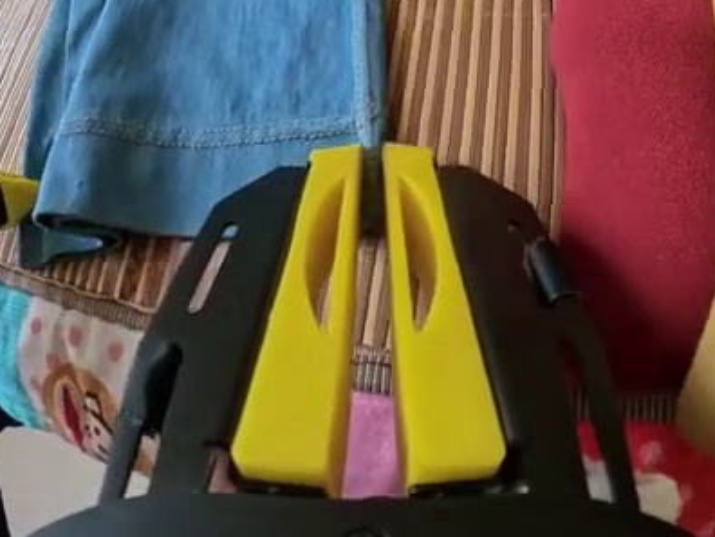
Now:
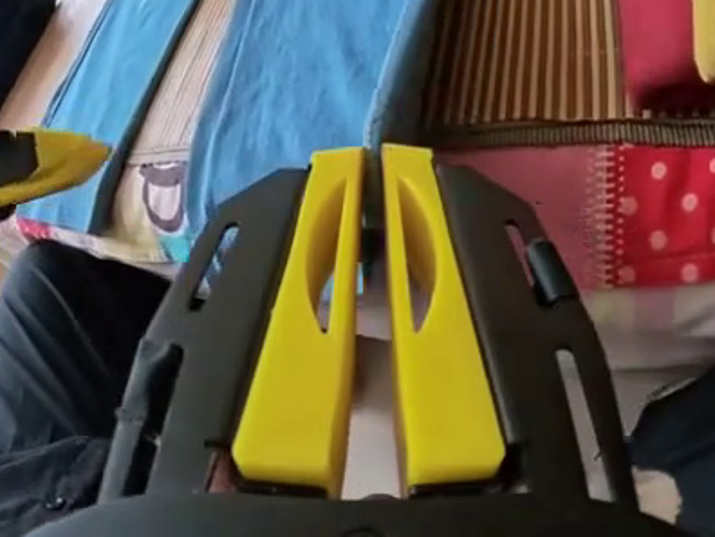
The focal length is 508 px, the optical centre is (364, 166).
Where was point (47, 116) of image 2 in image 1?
out of view
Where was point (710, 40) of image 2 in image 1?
out of view
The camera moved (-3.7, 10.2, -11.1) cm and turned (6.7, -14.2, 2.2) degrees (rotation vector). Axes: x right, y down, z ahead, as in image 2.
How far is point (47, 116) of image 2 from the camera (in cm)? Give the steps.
Match in image 1: out of view, so can't triangulate
Estimated depth ≈ 63.6 cm
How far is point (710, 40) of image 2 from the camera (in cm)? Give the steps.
Match in image 1: out of view, so can't triangulate
Estimated depth ≈ 16.9 cm
